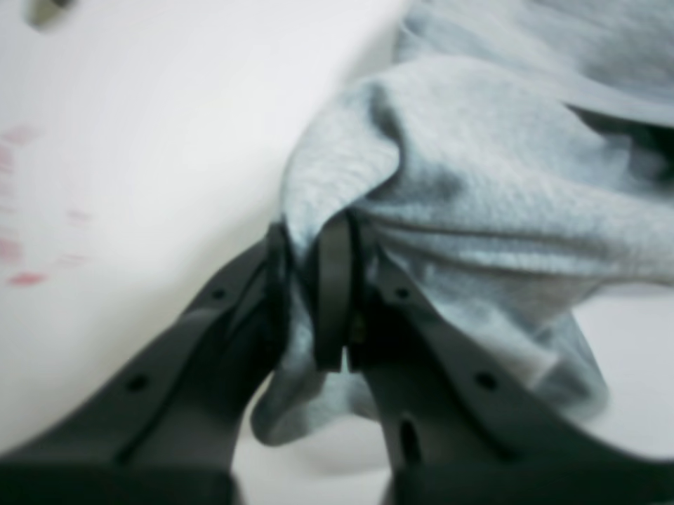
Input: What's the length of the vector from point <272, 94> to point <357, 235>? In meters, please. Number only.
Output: 0.227
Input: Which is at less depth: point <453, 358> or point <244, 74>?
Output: point <453, 358>
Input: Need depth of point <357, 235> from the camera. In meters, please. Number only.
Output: 0.102
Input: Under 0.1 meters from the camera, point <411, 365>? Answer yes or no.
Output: Yes.
